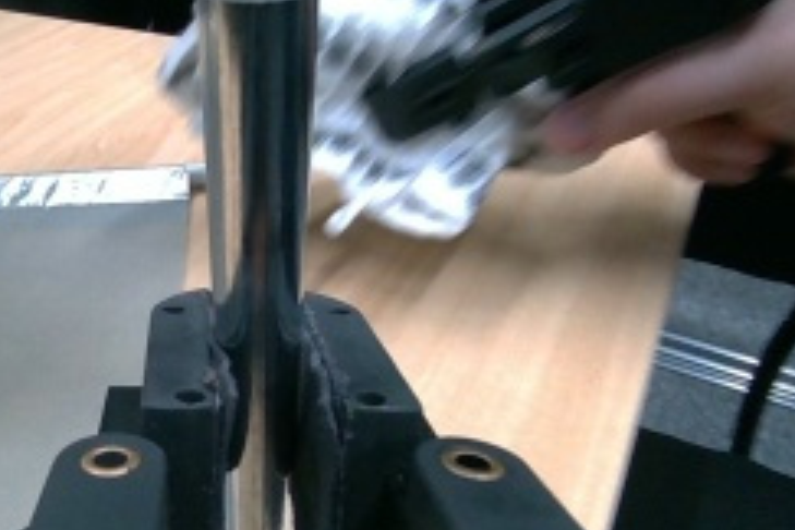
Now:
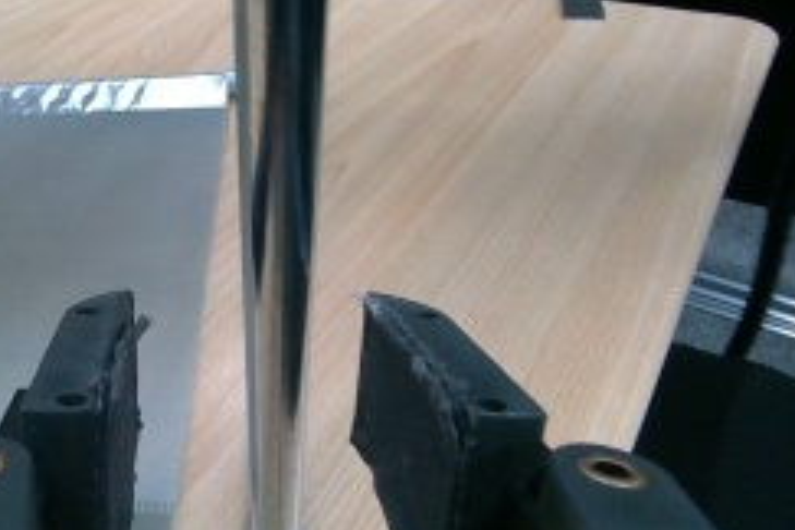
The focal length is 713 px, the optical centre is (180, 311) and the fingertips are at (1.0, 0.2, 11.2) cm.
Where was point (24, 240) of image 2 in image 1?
out of view
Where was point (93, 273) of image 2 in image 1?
[59, 381]
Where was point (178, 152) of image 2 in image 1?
[142, 247]
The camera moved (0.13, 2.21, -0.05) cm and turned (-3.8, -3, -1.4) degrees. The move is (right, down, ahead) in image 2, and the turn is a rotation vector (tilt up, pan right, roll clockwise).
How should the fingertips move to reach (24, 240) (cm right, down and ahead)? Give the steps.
Match in image 1: out of view, so can't triangulate
Depth ≈ 28.6 cm
Right of the camera = (x − centre x) × depth ÷ focal length = (24 − 180) × 28.6 ÷ 713 = -6.3 cm
Down from the camera = (y − centre y) × depth ÷ focal length = (240 − 311) × 28.6 ÷ 713 = -2.8 cm
Offset = (right, down, depth) − fingertips = (-6.3, -2.8, 28.6) − (1.0, 0.2, 11.2) = (-7.3, -3.0, 17.4) cm
Between the fingers? no
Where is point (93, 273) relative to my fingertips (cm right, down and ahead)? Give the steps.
Match in image 1: (59, 381)
Lens distortion: small
With the camera's turn undone = (59, 381) rotated by (3.8, 3, 1.4) degrees = (96, 331)
Parallax in y = 331 − 273 = 58 px
Pixels from centre = 331 − 311 = 20 px
Depth = (focal length × move down − pixels from centre × move ahead) ÷ parallax = (713 × 2.21 − 20 × (-0.05)) ÷ 58 = (1575.73 − (-1)) ÷ 58 = 1576.73 ÷ 58 = 27.2 cm
Right of the camera = (x − centre x) × depth ÷ focal length = (93 − 180) × 27.2 ÷ 713 = -3.3 cm
Down from the camera = (y − centre y) × depth ÷ focal length = (273 − 311) × 27.2 ÷ 713 = -1.4 cm
Offset = (right, down, depth) − fingertips = (-3.3, -1.4, 27.2) − (1.0, 0.2, 11.2) = (-4.3, -1.6, 16.0) cm
Between the fingers? no
